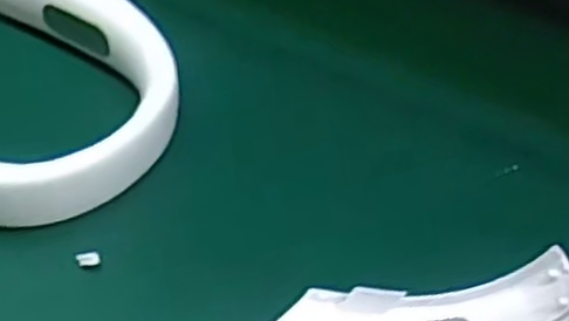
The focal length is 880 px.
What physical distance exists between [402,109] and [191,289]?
0.207 metres

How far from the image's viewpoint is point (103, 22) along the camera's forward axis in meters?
0.578

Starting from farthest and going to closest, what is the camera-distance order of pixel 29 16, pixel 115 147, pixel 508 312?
pixel 29 16, pixel 115 147, pixel 508 312

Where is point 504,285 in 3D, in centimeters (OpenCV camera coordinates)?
(11.9, 6.8, 47.9)

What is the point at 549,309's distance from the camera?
1.489ft

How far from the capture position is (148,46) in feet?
1.828

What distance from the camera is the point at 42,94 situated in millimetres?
667

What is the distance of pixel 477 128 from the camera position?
0.628 metres

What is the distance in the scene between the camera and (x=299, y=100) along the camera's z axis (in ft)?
2.143

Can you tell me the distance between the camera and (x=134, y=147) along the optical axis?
0.530 meters

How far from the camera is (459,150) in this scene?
0.628 m

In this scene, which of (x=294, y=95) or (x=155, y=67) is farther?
(x=294, y=95)

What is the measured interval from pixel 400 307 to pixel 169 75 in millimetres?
202

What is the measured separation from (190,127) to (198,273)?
0.116m

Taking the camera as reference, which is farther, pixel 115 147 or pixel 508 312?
pixel 115 147

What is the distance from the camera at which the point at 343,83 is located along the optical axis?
25.92 inches

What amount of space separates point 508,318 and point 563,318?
0.032m

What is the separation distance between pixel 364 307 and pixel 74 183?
184mm

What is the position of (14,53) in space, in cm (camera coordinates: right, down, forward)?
(-20.4, -8.1, 66.1)

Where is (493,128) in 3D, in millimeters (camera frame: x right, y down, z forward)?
(148, -23, 625)

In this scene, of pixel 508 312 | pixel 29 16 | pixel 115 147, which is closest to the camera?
pixel 508 312

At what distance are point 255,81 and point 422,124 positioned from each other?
0.127m

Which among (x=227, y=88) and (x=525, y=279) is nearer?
(x=525, y=279)
